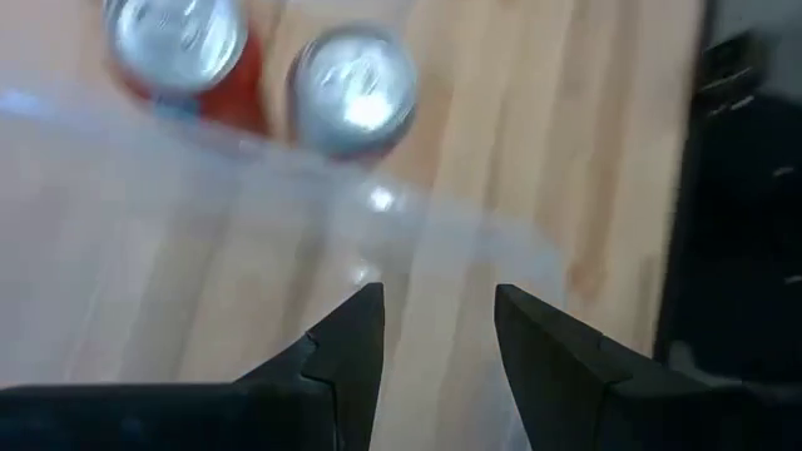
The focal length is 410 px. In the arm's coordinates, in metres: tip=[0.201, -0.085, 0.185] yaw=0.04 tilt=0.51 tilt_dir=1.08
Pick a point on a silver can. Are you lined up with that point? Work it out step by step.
Silver can: pixel (352, 74)
Spot straight below the gripper: (348, 277)
Error right in the image ≈ -0.014 m
Error up in the image ≈ 0.095 m
Image right, in the arm's axes = (cos(yaw), sin(yaw)) = (cos(0.04), sin(0.04)) = (0.999, 0.040)
Image up, in the arm's axes = (-sin(yaw), cos(yaw)) = (-0.040, 0.999)
Move = error right × image right + error up × image up = -0.014 × (0.999, 0.040) + 0.095 × (-0.040, 0.999) = (-0.018, 0.094) m
Target = tip + move = (0.201, -0.085) + (-0.018, 0.094) = (0.183, 0.009) m
Length of the move = √((-0.018)² + 0.094²) = 0.096 m
Lined up (within 0.02 m)? 0.096 ≥ 0.02, so no
